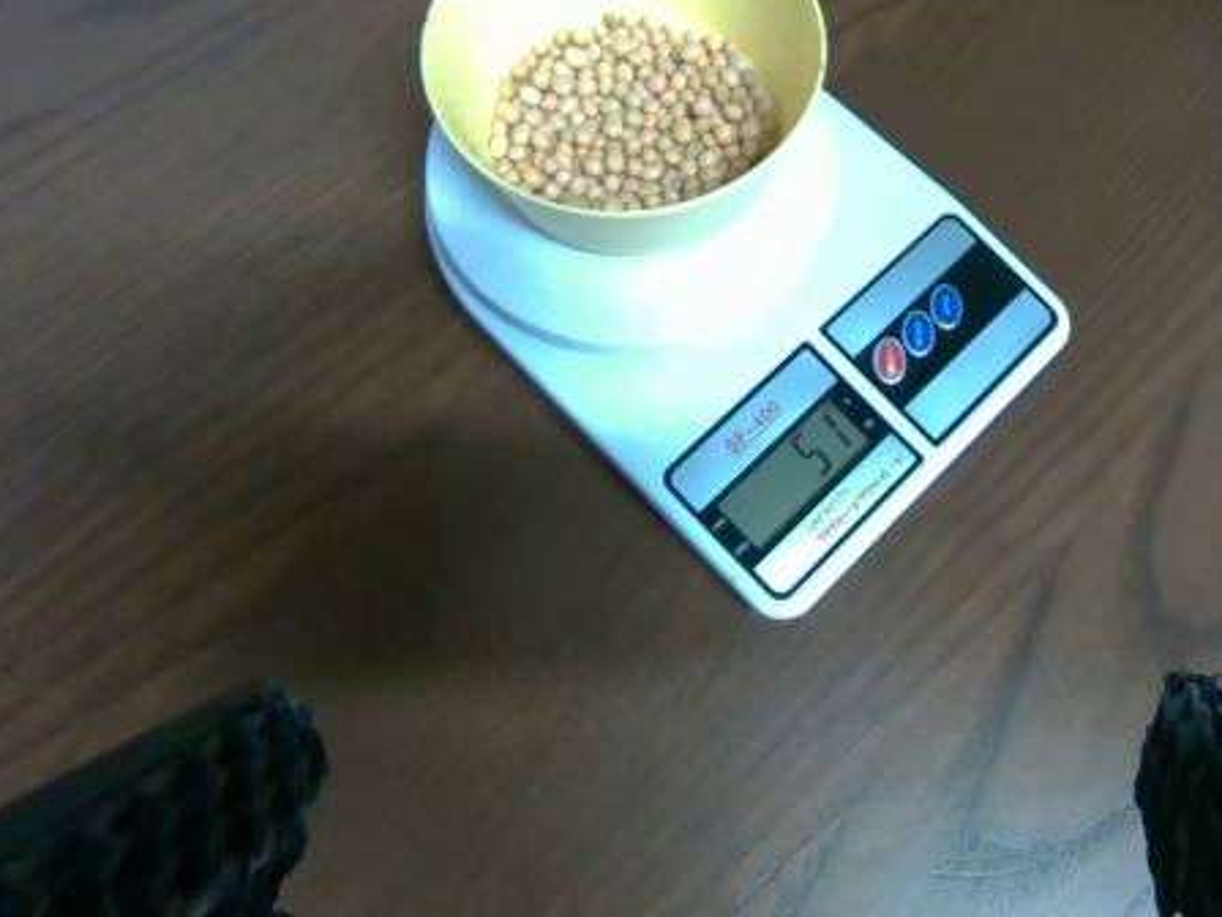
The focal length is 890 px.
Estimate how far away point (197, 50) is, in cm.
35.7
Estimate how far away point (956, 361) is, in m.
0.299
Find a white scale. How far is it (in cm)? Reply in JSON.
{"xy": [781, 367], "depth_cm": 29.3}
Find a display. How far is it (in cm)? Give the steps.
Pixel: (825, 443)
Edges: (739, 529), (847, 421)
Apparent size = sqrt((847 - 739)**2 + (529 - 421)**2) = 153 px
True size ~ 5.0 cm
Depth = focal length * true size / apparent size = 890 * 5.0 / 153 = 29.1 cm
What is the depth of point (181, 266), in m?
0.325
